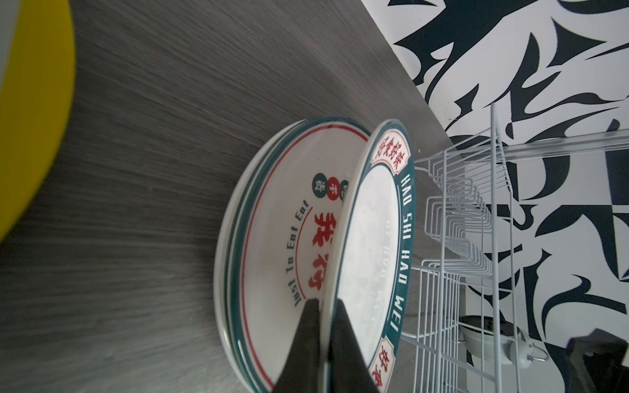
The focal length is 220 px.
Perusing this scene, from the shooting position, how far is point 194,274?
12.3 cm

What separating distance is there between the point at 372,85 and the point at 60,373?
0.33 meters

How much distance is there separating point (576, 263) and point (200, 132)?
2.769ft

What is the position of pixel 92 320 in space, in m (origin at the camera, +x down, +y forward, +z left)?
(0.052, 0.093, 0.097)

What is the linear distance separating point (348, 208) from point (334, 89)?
17.4 centimetres

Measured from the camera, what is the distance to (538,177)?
0.62m

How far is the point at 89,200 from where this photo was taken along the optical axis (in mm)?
94

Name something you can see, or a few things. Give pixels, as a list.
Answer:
- clock [493, 343]

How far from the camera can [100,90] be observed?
0.10 m

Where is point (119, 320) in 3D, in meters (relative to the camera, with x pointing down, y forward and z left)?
(0.056, 0.099, 0.091)

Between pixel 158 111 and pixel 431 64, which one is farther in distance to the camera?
pixel 431 64

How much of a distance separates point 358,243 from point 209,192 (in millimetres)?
100

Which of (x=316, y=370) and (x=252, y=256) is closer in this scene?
(x=316, y=370)

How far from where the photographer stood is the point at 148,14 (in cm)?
11.2

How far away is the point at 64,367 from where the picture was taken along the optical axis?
0.286 feet

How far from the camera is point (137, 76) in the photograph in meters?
0.11

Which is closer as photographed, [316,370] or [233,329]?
[316,370]

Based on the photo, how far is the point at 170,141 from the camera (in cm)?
11.7
